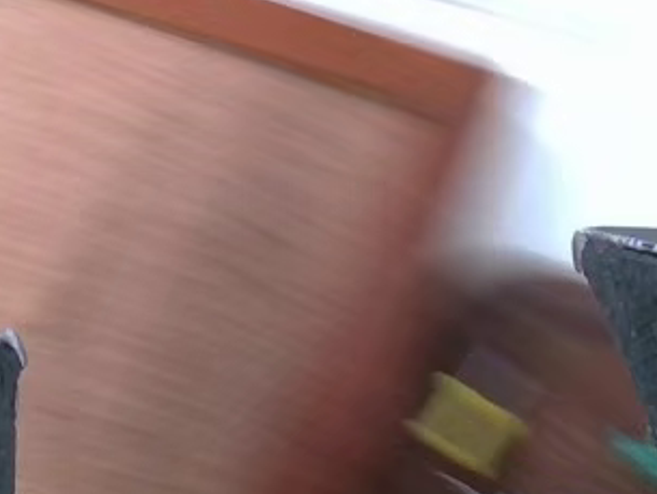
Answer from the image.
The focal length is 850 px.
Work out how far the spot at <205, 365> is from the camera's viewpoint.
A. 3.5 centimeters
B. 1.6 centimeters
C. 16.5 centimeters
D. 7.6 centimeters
C.
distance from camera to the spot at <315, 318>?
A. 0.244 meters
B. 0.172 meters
B.
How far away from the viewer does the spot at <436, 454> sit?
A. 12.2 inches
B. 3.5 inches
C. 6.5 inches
C.
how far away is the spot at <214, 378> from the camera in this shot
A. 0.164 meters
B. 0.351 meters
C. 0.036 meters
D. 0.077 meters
A.
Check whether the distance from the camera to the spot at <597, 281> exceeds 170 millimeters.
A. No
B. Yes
A.
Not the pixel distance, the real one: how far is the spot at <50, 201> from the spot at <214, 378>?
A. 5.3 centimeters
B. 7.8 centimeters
A.
